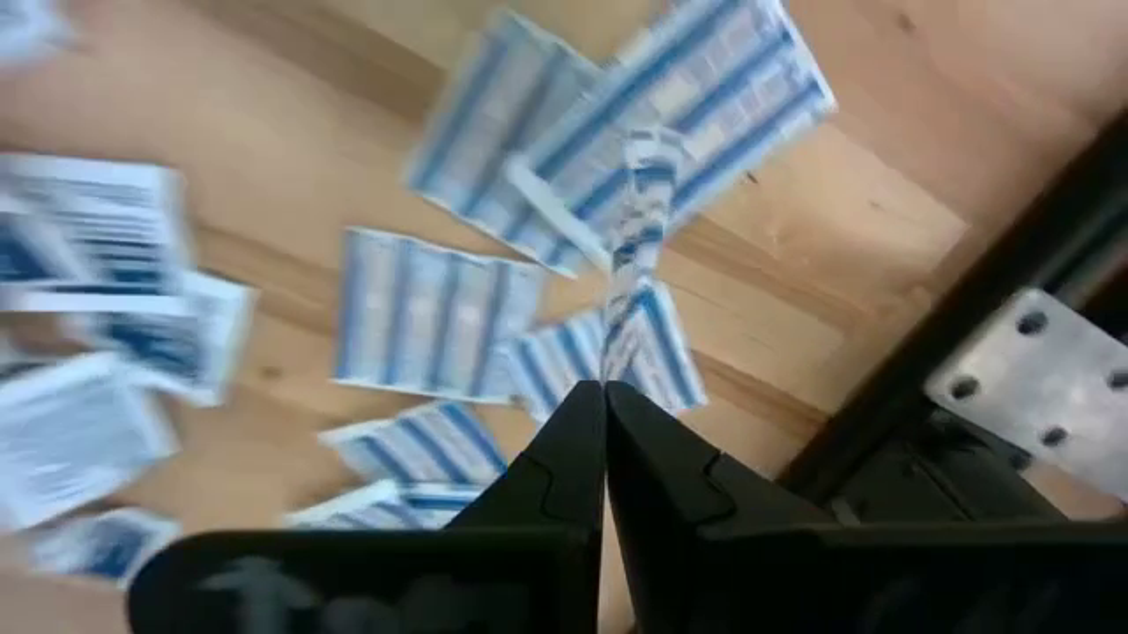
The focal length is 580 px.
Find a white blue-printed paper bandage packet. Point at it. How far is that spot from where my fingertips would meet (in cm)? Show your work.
Where the fingertips would meet: pixel (617, 416), depth ~ 10.9 cm
White blue-printed paper bandage packet: pixel (522, 80), depth ~ 16.5 cm
Ahead = object depth - fingertip depth = 16.5 - 10.9 = 5.6 cm
Right of the fingertips ~ -2.2 cm
Down from the fingertips ~ -8.7 cm
Total distance = sqrt(ahead**2 + right**2 + down**2) = sqrt(5.6**2 + (-2.2)**2 + (-8.7)**2) = 10.6 cm
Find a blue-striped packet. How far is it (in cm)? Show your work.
Position in the image: (436, 302)
Edge pixels: (341, 304), (522, 330)
Size in pixels = sqrt((522 - 341)**2 + (330 - 304)**2) = 183 px
Physical size ~ 6.2 cm
Depth = focal length * physical size / size in pixels = 580 * 6.2 / 183 = 19.7 cm
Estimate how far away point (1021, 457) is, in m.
0.20
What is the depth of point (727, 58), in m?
0.17
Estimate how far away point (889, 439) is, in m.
0.21
